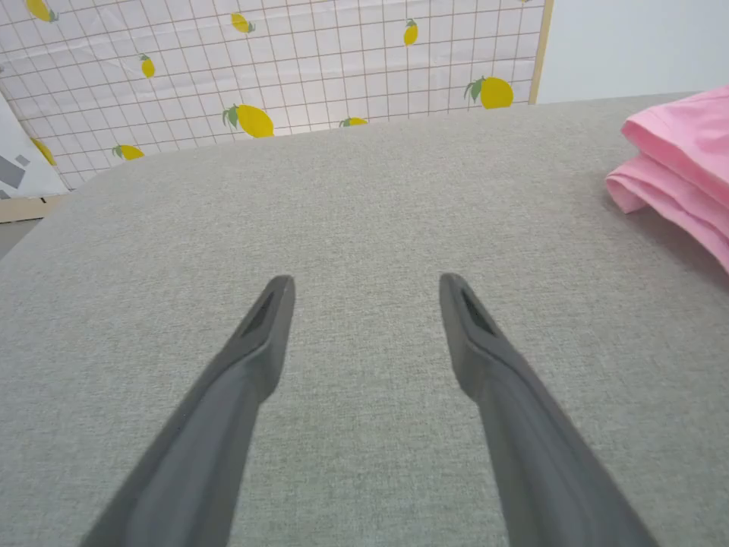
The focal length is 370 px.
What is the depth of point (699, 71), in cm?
102.2
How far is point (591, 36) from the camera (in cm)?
96.3
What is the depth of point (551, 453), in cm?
6.2
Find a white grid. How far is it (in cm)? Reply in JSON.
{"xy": [323, 67], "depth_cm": 84.0}
